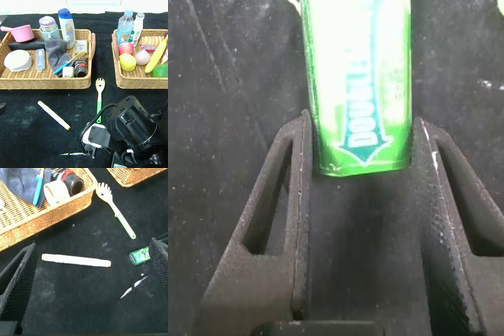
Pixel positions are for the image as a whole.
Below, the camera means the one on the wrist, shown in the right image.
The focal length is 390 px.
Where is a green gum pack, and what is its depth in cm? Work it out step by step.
Location: (353, 52)
Edges: (305, 54), (409, 53)
Size in pixels = √((409 − 305)² + (54 − 53)²) = 104 px
Actual size ≈ 3.0 cm
Depth = focal length × actual size ÷ size in pixels = 390 × 3.0 ÷ 104 = 11.2 cm
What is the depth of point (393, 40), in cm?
10.8
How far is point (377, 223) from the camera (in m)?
0.145
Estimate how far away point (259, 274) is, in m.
0.076
